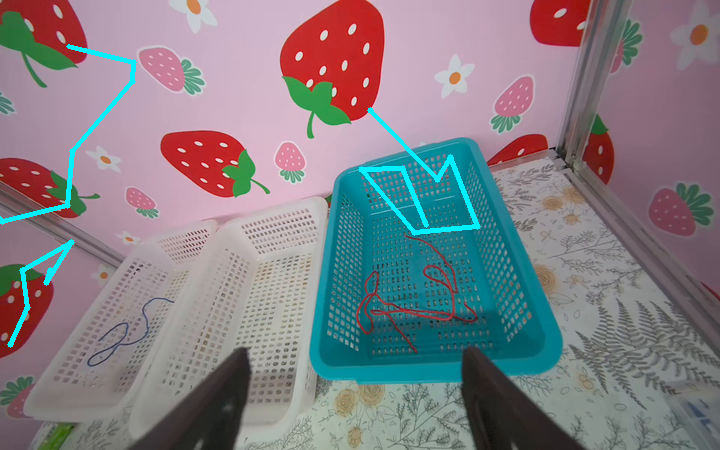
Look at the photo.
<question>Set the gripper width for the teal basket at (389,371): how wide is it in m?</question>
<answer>0.261 m</answer>
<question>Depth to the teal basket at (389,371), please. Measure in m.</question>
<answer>0.262 m</answer>
